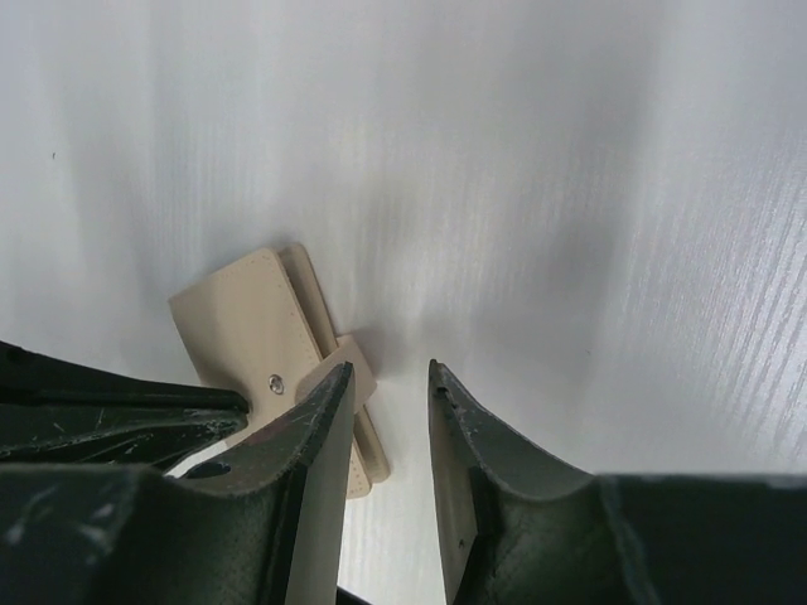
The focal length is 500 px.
Input: Looking at the image, is the tan card holder located at x=254, y=322 situated on the gripper's left or right?
Output: left
Input: depth of the tan card holder located at x=254, y=322
Use cm.
Output: 20.0
